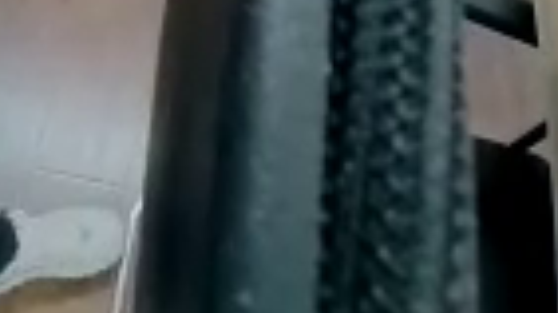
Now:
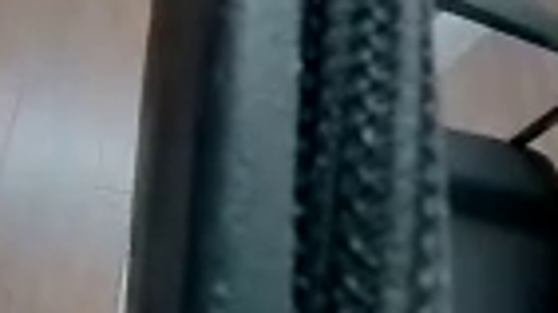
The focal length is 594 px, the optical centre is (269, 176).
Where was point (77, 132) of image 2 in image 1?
[22, 112]
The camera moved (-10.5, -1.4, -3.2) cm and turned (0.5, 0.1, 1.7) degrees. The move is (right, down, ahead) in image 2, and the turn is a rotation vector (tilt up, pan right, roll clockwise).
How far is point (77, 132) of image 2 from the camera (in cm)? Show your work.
Match in image 1: (22, 112)
Lens distortion: too large to triangulate
Depth by eye: about 106.2 cm
